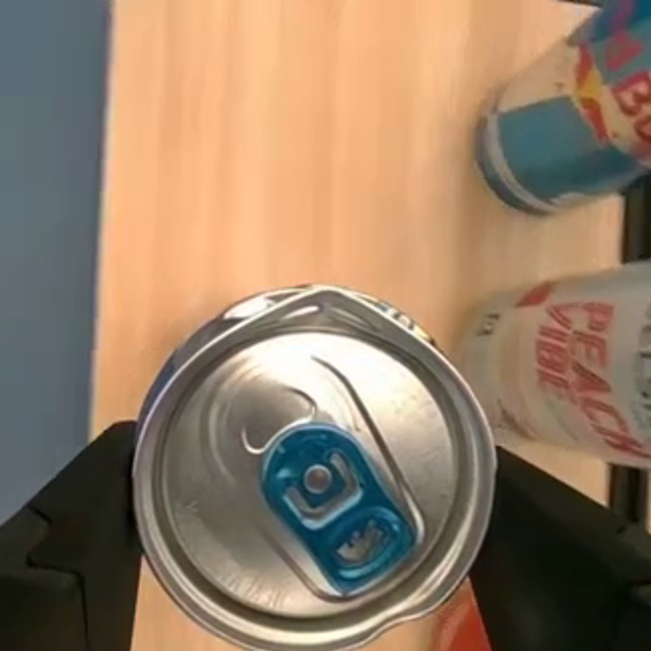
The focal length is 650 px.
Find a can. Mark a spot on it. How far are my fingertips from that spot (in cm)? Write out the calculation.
Where the fingertips would meet: pixel (317, 471), depth ≈ 10.9 cm
Can: pixel (315, 464), depth ≈ 8.8 cm
Ahead = object depth − fingertip depth = 8.8 − 10.9 = -2.1 cm
Right of the fingertips ≈ -0.2 cm
Down from the fingertips ≈ -0.5 cm
Straight-line distance = √(ahead² + right² + down²) = √((-2.1)² + (-0.2)² + (-0.5)²) = 2.2 cm
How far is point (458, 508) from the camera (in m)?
0.090
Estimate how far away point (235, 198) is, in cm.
22.7
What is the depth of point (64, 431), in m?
0.264
